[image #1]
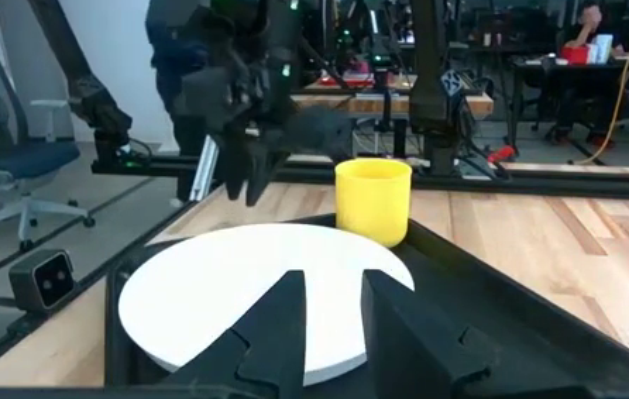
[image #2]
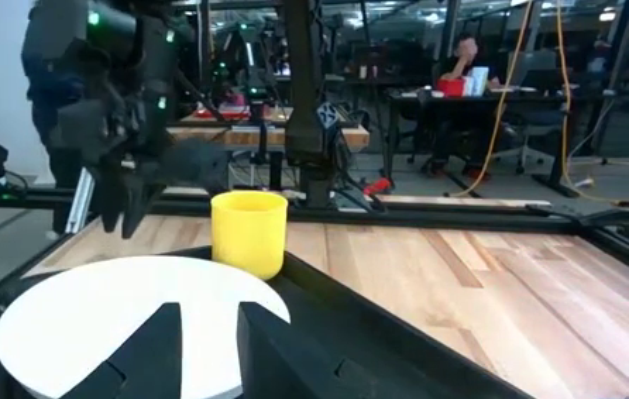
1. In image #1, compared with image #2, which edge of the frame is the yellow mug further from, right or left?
left
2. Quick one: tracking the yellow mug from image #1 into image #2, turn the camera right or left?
left
